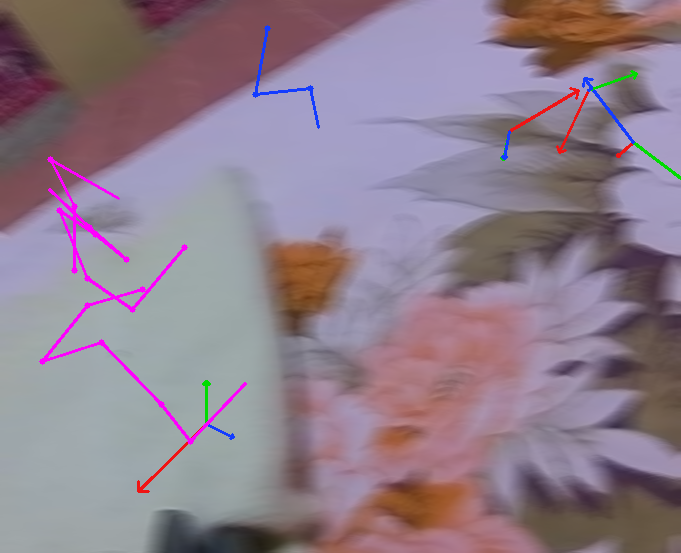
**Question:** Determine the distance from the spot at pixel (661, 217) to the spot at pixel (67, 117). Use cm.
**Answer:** From the spot at pixel (661, 217) to the spot at pixel (67, 117) it is 245.8 cm.

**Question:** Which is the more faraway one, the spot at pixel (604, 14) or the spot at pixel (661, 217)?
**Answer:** Of the spot at pixel (604, 14) and the spot at pixel (661, 217), the one with the larger depth is the spot at pixel (604, 14).

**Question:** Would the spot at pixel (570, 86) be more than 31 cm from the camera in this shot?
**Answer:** no

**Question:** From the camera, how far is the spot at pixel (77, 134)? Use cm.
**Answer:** From the viewpoint of this photo, the spot at pixel (77, 134) is 161.7 cm away.

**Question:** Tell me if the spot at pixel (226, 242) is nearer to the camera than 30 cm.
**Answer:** yes

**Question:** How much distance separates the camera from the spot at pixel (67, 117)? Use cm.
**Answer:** The estimated depth of the spot at pixel (67, 117) from the camera is 233.0 cm.

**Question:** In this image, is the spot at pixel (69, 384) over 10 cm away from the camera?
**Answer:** yes

